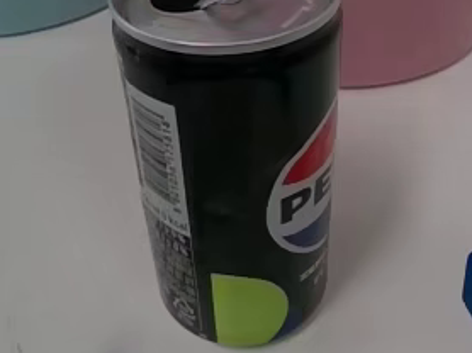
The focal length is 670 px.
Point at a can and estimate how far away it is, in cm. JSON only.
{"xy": [230, 136], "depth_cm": 14.1}
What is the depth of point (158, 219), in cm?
16.9
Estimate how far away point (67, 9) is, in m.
0.338
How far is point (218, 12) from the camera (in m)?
0.144
